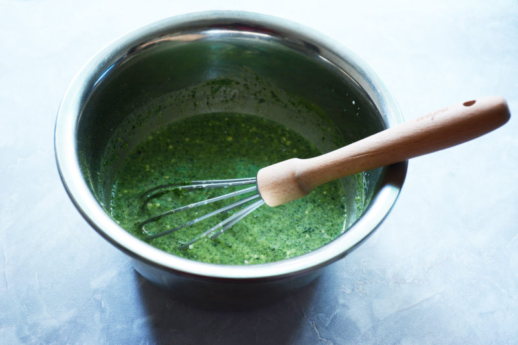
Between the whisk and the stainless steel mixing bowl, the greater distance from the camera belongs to the stainless steel mixing bowl.
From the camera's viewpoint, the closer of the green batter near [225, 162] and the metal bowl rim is the metal bowl rim.
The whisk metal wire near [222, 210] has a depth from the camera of 44.6 cm.
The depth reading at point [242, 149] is 51.8 cm.
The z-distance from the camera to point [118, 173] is 49.2 cm.
